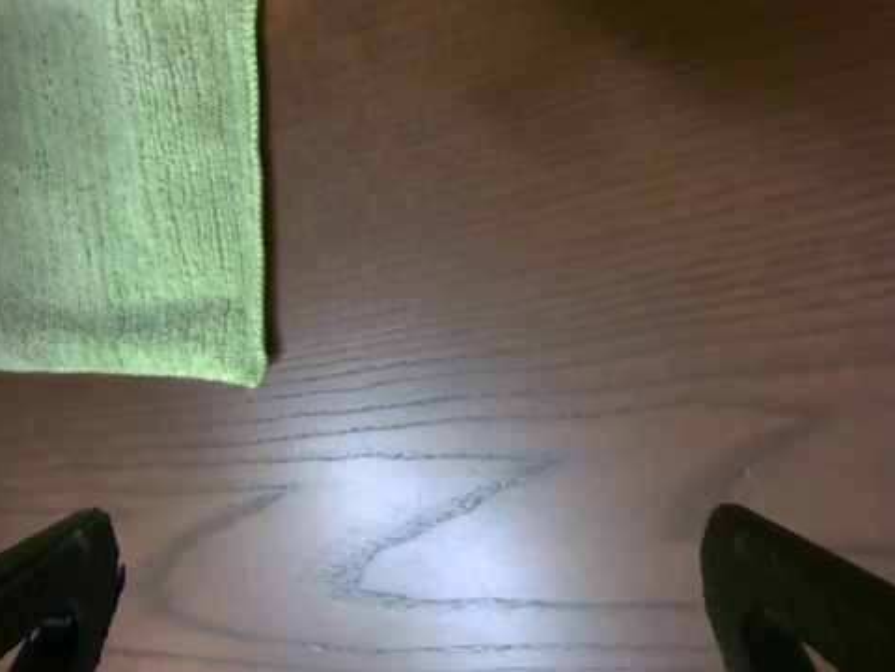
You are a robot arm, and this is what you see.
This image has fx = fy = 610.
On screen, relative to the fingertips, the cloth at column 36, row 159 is higher.
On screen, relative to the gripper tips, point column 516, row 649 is lower.
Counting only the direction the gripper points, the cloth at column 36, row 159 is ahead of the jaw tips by 17.7 centimetres.
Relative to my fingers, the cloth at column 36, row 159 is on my left.
